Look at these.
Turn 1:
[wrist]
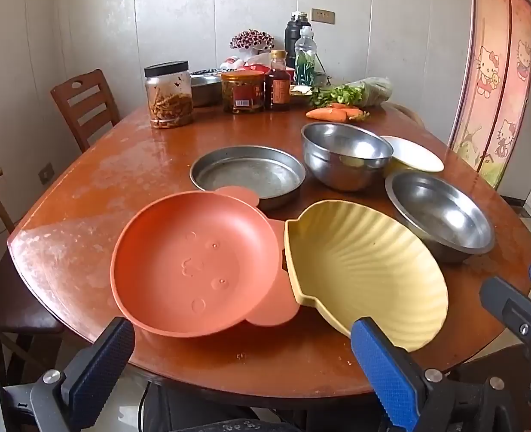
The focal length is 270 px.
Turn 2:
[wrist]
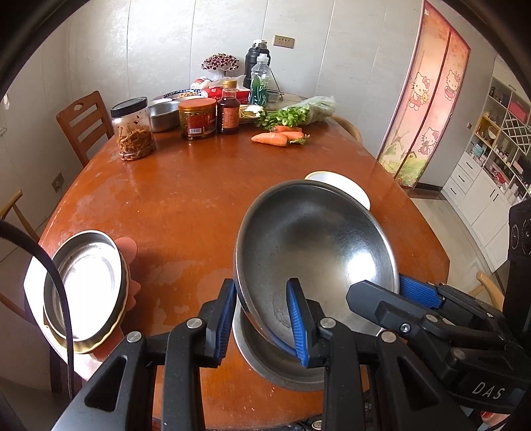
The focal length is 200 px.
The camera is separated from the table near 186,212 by 11.7 inches.
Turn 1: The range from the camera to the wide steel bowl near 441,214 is 11.3 inches.
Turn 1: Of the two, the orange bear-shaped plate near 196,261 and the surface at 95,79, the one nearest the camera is the orange bear-shaped plate near 196,261.
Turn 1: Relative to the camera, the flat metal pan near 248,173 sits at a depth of 13.5 inches.
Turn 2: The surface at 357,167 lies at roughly 18.4 inches from the camera.
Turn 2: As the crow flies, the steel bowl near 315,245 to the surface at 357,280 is 1.7 inches.
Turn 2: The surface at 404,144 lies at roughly 57.6 inches from the camera.
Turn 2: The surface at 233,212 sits 12.2 inches from the camera.
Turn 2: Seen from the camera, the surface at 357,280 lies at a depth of 5.6 inches.
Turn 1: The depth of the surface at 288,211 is 11.1 inches.
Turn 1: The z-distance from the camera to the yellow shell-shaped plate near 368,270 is 8.3 inches.
